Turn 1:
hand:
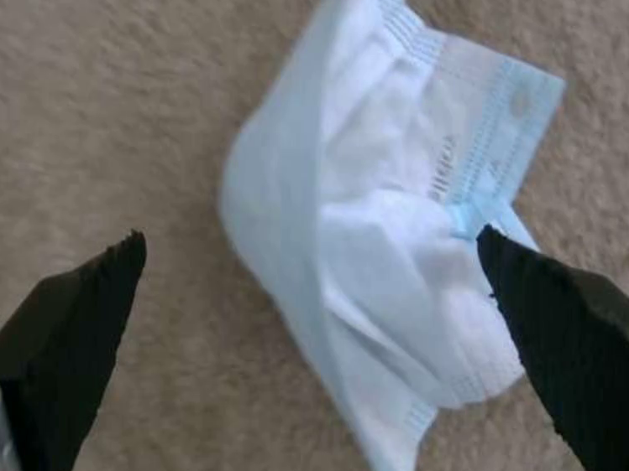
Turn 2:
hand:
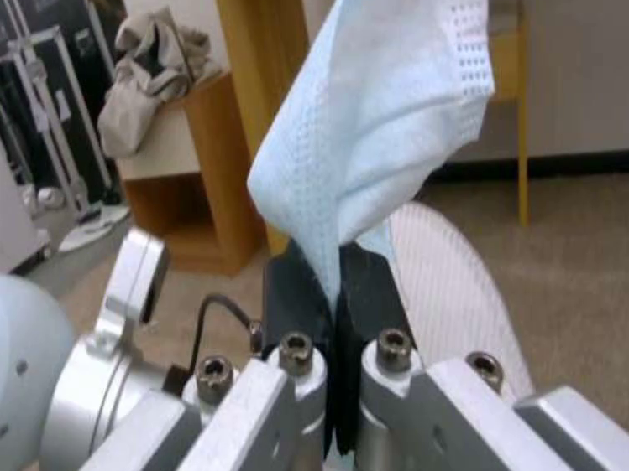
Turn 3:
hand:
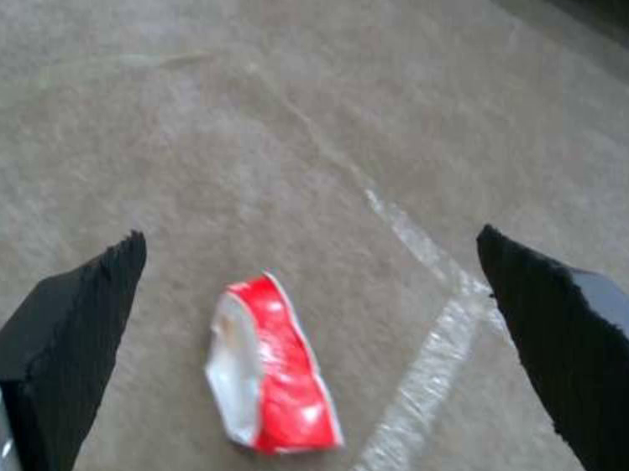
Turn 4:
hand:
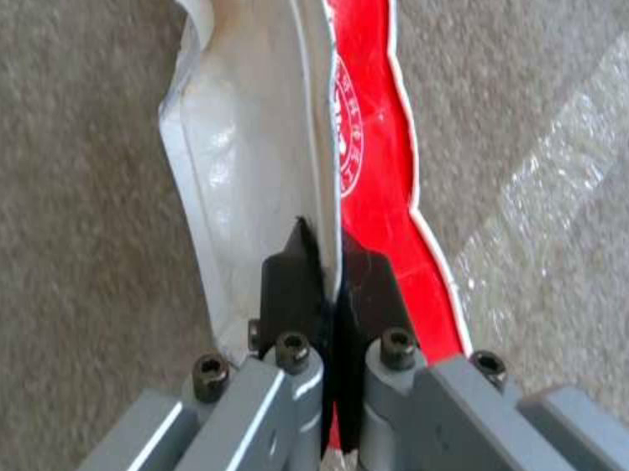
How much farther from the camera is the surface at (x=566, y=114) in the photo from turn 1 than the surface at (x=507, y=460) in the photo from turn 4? 8.1 cm
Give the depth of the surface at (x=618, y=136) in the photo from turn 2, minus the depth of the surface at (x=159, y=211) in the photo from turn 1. 105.5 cm
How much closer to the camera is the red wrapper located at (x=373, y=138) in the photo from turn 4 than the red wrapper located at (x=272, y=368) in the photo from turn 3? 18.7 cm
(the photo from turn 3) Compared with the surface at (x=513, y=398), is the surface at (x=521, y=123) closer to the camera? nope
